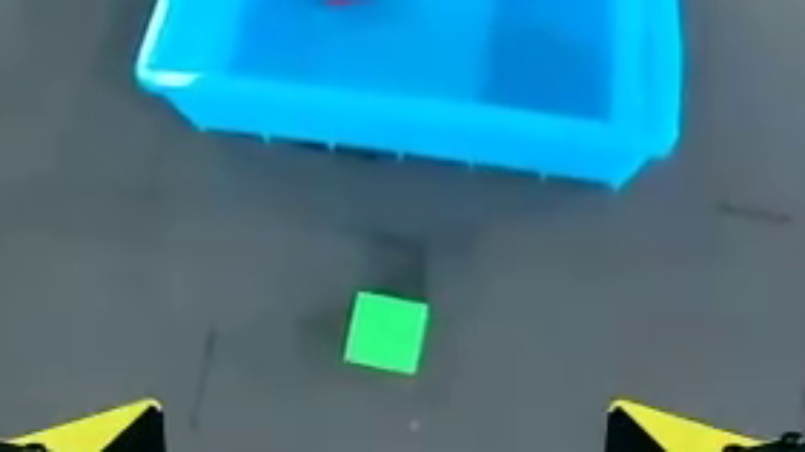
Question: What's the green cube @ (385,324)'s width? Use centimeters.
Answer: ~3.1 cm

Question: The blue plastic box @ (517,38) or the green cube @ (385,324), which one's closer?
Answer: the green cube

